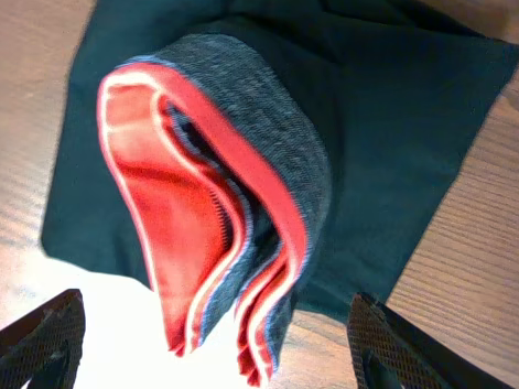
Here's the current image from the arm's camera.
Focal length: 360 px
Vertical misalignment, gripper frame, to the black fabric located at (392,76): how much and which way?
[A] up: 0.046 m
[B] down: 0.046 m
A
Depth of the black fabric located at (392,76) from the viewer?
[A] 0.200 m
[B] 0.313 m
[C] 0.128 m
A
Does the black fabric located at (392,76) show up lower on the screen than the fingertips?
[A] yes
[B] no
B
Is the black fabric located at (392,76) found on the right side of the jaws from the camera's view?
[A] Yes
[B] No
A
